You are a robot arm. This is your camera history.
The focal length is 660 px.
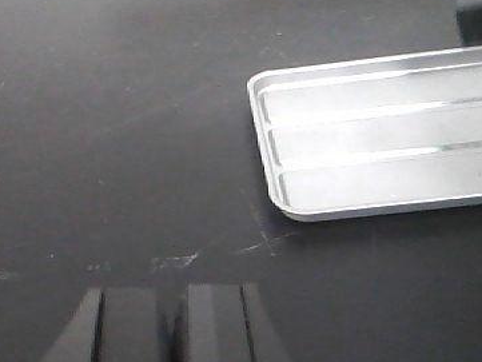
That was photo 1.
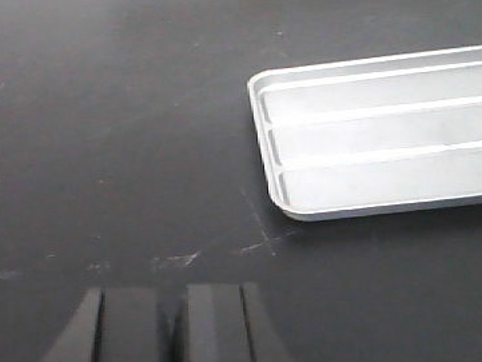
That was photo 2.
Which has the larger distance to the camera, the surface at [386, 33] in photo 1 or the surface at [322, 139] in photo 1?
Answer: The surface at [386, 33] in photo 1 is deeper.
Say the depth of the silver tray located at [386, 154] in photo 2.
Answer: Estimated at 15.1 in.
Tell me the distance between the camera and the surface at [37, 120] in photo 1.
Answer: Approximately 17.5 in.
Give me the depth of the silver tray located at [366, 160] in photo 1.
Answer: Roughly 14.9 in from the viewpoint.
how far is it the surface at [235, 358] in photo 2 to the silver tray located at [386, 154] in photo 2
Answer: Straight line: 12.0 in.
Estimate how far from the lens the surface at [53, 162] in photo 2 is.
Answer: Depth: 15.9 in.
